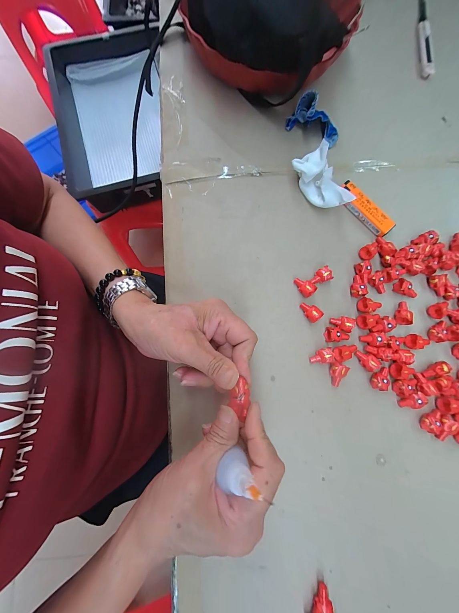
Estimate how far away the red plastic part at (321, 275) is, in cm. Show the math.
Opposite edges: (310, 281), (332, 270)
True span ≈ 2.8 cm
Apparent span = √((332 - 310)² + (281 - 270)²) = 25 px
Focal length ≈ 230 px
Depth = focal length · true span / apparent span = 230 · 2.8 / 25 = 25.8 cm
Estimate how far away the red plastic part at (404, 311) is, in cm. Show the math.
Opposite edges: (403, 301), (403, 325)
True span ≈ 2.8 cm
Apparent span = 325 - 301 = 24 px
Depth = focal length · true span / apparent span = 230 · 2.8 / 24 = 26.8 cm
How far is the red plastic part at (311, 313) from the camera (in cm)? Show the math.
Opposite edges: (302, 302), (318, 320)
True span ≈ 2.7 cm
Apparent span = √((318 - 302)² + (320 - 302)²) = 24 px
Depth = focal length · true span / apparent span = 230 · 2.7 / 24 = 25.9 cm
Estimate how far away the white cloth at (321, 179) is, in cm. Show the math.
Opposite edges: (323, 139), (354, 200)
True span ≈ 8.1 cm
Apparent span = √((354 - 323)² + (200 - 139)²) = 68 px
Depth = focal length · true span / apparent span = 230 · 8.1 / 68 = 27.4 cm
